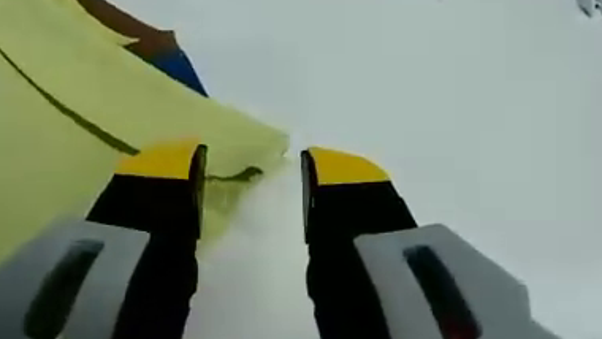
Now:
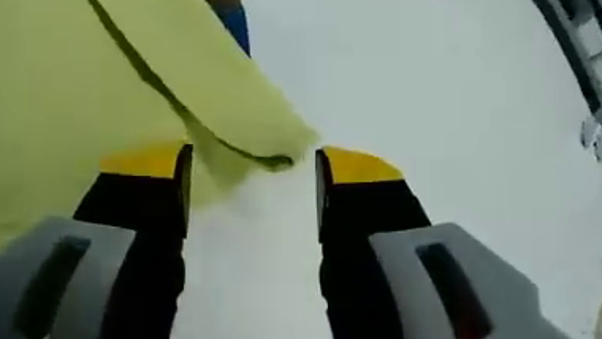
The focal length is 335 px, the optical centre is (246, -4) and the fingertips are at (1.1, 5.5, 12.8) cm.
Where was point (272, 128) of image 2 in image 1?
[240, 148]
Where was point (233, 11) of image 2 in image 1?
[174, 59]
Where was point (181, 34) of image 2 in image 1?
[133, 96]
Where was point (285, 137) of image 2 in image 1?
[254, 151]
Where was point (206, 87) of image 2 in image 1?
[171, 133]
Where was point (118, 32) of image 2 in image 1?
[76, 115]
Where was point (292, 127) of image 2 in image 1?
[260, 140]
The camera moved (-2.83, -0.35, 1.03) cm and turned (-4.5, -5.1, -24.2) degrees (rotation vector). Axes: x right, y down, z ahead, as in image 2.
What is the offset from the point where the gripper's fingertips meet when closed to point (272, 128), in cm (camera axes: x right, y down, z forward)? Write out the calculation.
Match in image 1: (240, 148)
Lens distortion: too large to triangulate
Estimated depth ≈ 16.5 cm
Right of the camera ≈ 1.4 cm
Down from the camera ≈ 6.9 cm
From the fingertips = (right, down, depth) − fingertips = (1.4, 6.9, 16.5) − (1.1, 5.5, 12.8) = (0.3, 1.4, 3.7) cm
Between the fingers? no
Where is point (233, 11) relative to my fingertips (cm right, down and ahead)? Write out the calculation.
Match in image 1: (174, 59)
Lens distortion: small
With the camera's turn undone = (174, 59) rotated by (4.5, 5.1, 24.2) degrees = (191, 4)
Parallax in x = 191 − 233 = -42 px
Pixels from centre = 191 − 246 = -55 px
Depth = (focal length × move right − pixels from centre × move ahead) / parallax = (335 × (-2.83) − (-55) × 1.03) / (-42) = (-948.05 − (-56.65)) / (-42) = -891.4 / (-42) = 21.2 cm
Right of the camera = (x − centre x) × depth / focal length = (233 − 246) × 21.2 / 335 = -0.8 cm
Down from the camera = (y − centre y) × depth / focal length = (11 − (-4)) × 21.2 / 335 = 0.9 cm
From the fingertips = (right, down, depth) − fingertips = (-0.8, 0.9, 21.2) − (1.1, 5.5, 12.8) = (-1.9, -4.6, 8.4) cm
Between the fingers? no
